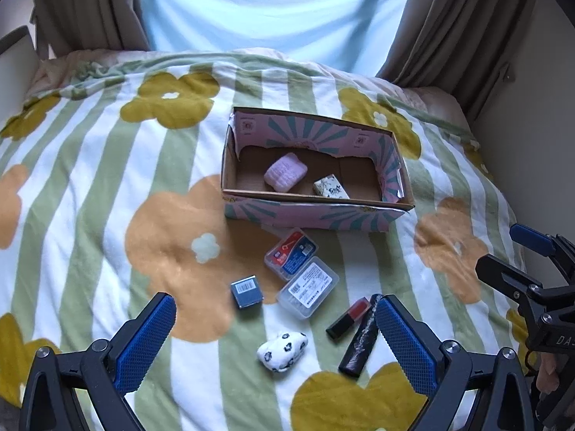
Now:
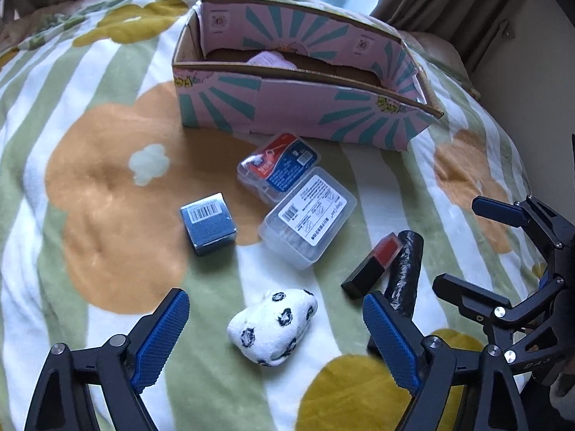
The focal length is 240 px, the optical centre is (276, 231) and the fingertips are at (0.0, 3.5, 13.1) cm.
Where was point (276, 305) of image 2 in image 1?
[284, 340]
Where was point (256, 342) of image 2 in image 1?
[272, 358]
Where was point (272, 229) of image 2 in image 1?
[284, 296]
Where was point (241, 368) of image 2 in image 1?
[263, 373]
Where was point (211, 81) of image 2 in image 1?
[247, 201]
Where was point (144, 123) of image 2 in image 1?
[197, 214]
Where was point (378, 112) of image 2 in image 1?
[362, 212]
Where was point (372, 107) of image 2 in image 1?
[357, 210]
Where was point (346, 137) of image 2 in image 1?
[340, 225]
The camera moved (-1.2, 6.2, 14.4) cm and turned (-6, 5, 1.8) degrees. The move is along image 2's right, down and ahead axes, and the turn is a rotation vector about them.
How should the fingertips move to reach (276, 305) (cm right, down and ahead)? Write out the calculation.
Same point in image 1: (284, 340)
Lens distortion: too large to triangulate
Estimated depth ≈ 17.4 cm
Right of the camera ≈ 0.0 cm
Down from the camera ≈ 5.6 cm
From the fingertips = (right, down, depth) − fingertips = (0.0, 5.6, 17.4) − (0.0, 3.5, 13.1) = (0.0, 2.1, 4.3) cm
Would closing now pinch that exact spot? no
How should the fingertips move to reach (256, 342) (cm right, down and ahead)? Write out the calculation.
Same point in image 1: (272, 358)
Lens distortion: too large to triangulate
Estimated depth ≈ 15.6 cm
Right of the camera ≈ -1.4 cm
Down from the camera ≈ 7.8 cm
From the fingertips = (right, down, depth) − fingertips = (-1.4, 7.8, 15.6) − (0.0, 3.5, 13.1) = (-1.4, 4.3, 2.5) cm
Would closing now pinch that exact spot? no
